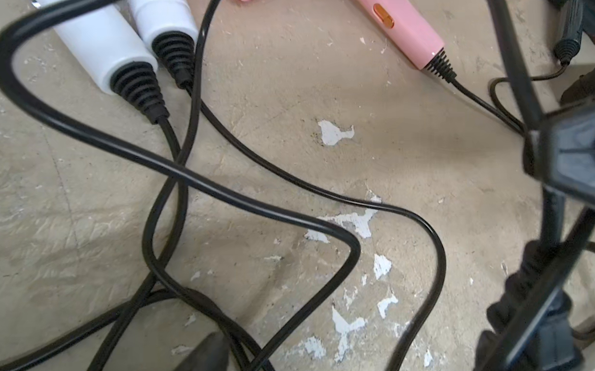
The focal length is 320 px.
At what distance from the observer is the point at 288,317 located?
0.187 m

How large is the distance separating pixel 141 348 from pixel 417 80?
0.925ft

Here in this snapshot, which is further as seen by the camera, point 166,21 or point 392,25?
point 392,25

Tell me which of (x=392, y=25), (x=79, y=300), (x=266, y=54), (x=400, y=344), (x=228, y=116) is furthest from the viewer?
(x=392, y=25)

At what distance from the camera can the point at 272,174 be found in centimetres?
21.8

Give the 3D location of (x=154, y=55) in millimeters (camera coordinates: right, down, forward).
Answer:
(-88, -77, 219)

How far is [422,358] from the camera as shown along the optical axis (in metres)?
0.194

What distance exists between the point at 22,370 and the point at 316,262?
13.3 cm

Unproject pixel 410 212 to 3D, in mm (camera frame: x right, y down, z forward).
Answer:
(84, 19, 227)

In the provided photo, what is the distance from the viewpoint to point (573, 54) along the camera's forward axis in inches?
14.90

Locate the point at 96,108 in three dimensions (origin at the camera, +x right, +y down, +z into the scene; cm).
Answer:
(-11.3, -4.2, 20.8)

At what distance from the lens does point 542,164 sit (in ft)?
0.214

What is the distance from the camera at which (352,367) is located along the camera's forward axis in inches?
7.23

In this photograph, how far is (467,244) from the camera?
0.235 meters

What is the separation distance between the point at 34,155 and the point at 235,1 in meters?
0.171

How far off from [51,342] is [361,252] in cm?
15.6

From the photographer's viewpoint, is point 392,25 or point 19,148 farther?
point 392,25

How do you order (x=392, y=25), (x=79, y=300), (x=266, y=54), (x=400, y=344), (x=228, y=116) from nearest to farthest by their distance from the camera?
(x=79, y=300) → (x=400, y=344) → (x=228, y=116) → (x=266, y=54) → (x=392, y=25)

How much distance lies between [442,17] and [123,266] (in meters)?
0.388

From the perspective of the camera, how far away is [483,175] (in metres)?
0.269

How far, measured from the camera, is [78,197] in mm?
188

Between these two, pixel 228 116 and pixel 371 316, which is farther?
pixel 228 116

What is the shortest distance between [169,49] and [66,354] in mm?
154
